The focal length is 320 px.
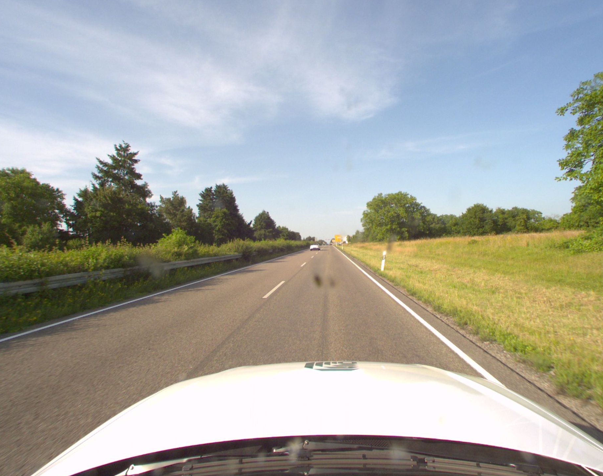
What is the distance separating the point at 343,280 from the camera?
12593 millimetres

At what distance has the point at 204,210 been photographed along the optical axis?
8150 cm

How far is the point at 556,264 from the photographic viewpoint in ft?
40.2

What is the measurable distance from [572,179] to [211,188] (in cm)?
7492

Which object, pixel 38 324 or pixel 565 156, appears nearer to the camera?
pixel 38 324

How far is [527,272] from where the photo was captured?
1153 cm

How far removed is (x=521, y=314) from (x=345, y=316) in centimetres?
340

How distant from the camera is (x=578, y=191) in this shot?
48.4ft

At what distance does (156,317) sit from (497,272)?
12325mm

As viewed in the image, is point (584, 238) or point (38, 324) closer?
point (38, 324)

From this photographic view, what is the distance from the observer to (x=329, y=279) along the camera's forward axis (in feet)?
43.5

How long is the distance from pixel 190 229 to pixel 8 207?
3268cm

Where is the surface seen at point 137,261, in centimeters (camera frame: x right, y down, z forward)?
(-552, 81, 1140)

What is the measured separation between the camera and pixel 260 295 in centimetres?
944

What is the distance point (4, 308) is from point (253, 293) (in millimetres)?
5444

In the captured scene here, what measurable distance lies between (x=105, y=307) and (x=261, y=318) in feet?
14.4

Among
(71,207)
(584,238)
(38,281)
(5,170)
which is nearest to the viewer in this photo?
(38,281)

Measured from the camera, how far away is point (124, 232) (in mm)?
42158

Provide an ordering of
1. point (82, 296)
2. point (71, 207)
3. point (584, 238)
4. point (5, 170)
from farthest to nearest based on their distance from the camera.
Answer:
point (71, 207) → point (5, 170) → point (584, 238) → point (82, 296)

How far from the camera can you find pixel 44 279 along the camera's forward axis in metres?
7.99

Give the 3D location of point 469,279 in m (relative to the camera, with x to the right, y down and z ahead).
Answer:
(6.77, 1.66, 12.28)

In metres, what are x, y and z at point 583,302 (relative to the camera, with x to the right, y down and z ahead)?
(6.63, 1.50, 6.99)
